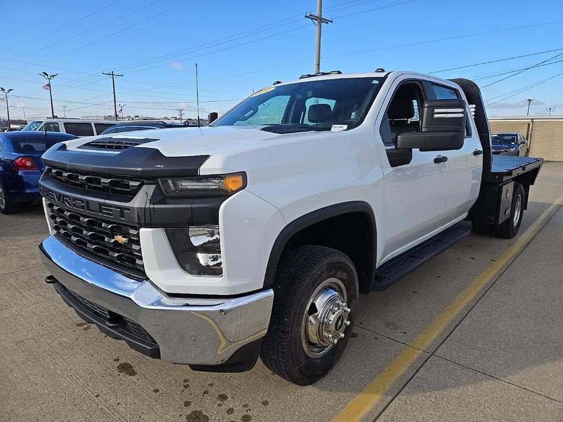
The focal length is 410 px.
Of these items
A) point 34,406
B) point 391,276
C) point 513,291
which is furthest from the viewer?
point 513,291

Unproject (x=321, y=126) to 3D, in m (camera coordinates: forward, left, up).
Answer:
(3.04, -0.29, 0.63)

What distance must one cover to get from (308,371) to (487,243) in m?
4.49

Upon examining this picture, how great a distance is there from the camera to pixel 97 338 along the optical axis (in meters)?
3.12

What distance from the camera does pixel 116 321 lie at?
86.4 inches

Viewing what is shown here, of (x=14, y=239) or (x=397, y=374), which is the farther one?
(x=14, y=239)

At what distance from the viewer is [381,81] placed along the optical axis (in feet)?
10.6

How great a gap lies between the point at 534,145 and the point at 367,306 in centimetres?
3085

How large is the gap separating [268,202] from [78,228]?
1227 millimetres

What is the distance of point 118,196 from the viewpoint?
6.70 feet

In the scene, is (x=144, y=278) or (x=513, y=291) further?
(x=513, y=291)

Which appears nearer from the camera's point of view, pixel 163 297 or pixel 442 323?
pixel 163 297

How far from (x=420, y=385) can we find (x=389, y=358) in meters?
0.33

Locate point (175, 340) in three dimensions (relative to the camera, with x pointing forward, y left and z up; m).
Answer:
(1.95, 0.50, -0.62)

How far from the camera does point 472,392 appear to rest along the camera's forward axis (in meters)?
2.52

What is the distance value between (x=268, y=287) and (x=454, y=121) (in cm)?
166

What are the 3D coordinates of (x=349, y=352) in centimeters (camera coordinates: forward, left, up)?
(298, -50, -103)

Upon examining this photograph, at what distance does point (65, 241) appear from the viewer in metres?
2.67

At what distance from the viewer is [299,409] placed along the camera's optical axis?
2367mm

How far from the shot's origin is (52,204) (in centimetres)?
276

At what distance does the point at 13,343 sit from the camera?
3070 mm

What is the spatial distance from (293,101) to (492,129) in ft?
107

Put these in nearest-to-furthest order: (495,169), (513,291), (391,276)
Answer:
1. (391,276)
2. (513,291)
3. (495,169)
